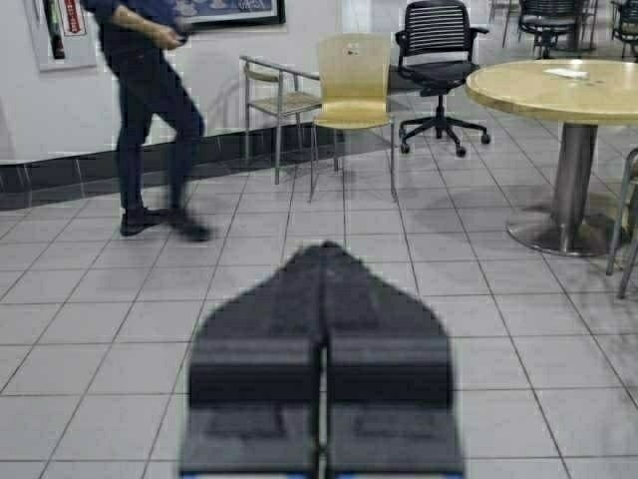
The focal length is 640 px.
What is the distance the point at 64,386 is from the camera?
6.447ft

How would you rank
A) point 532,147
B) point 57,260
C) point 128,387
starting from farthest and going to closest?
point 532,147 > point 57,260 > point 128,387

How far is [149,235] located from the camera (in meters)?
2.865

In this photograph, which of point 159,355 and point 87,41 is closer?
point 159,355

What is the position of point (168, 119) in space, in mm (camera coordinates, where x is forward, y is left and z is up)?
(2562, 712, 411)

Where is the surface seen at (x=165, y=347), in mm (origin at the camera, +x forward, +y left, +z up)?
(2118, 599, -408)

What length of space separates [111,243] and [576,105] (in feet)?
6.470

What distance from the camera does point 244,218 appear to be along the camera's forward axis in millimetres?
2988

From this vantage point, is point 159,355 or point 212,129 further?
point 212,129

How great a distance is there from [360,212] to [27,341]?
1.471 m

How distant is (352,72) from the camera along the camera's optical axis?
3213mm

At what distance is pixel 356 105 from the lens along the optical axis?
10.636 ft

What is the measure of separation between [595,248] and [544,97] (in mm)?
651

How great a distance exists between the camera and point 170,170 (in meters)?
2.734

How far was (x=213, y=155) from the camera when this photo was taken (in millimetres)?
3609

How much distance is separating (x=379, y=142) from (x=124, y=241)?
1680mm

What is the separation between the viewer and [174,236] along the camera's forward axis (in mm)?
2846

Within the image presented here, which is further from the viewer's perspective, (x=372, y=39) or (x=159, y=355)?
(x=372, y=39)

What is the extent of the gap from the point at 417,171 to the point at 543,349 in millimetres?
1587

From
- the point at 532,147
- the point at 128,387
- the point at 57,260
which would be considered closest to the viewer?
the point at 128,387

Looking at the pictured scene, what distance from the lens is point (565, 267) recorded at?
8.177 feet

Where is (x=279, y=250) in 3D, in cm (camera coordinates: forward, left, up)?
(268.2, 28.7, -11.5)

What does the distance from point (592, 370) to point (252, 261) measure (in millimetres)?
1336
